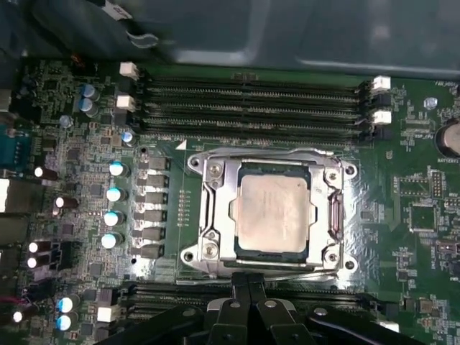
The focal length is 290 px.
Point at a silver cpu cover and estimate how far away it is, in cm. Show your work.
Pixel: (266, 215)
Edges: (199, 213), (342, 214)
Size in pixels = sqrt((342 - 199)^2 + (214 - 213)^2) = 143 px
Physical size: about 8.3 cm
Depth = focal length * physical size / size in pixels = 290 * 8.3 / 143 = 16.8 cm
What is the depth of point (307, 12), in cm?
13.3
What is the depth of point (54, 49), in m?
0.17
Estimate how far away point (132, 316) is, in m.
0.16
